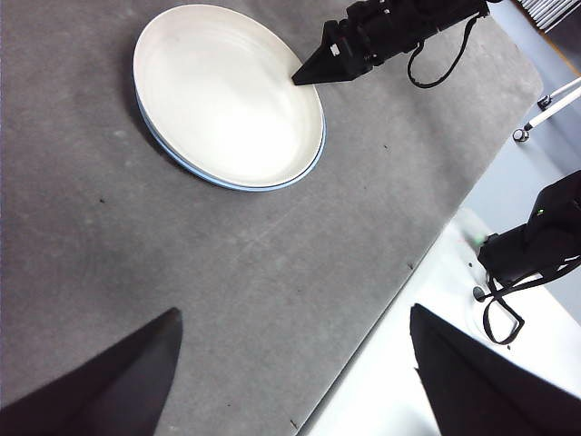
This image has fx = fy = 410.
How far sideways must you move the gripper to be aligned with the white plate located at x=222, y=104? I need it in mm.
81 mm to the left.
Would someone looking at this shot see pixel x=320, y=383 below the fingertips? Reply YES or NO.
YES.
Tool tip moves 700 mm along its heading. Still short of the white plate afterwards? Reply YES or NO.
NO.
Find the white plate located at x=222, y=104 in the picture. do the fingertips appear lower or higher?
Lower.
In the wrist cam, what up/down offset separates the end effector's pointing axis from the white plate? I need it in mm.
30 mm up.
